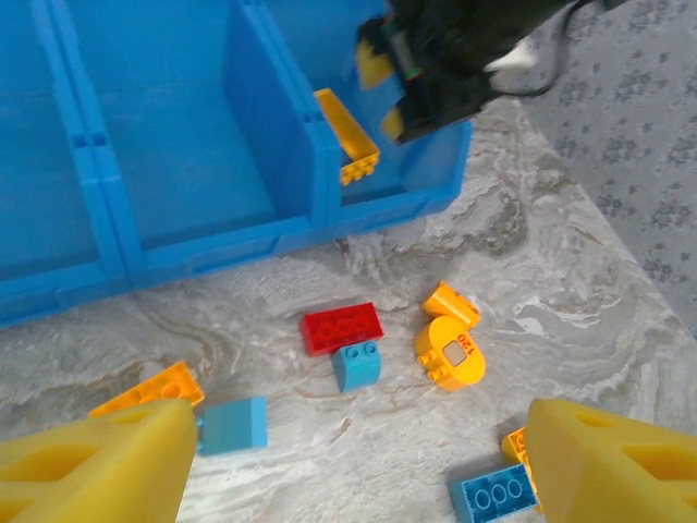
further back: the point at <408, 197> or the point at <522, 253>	point at <522, 253>
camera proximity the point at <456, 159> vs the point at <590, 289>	point at <456, 159>
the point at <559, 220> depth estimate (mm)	547
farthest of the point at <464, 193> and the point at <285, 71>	point at <464, 193>
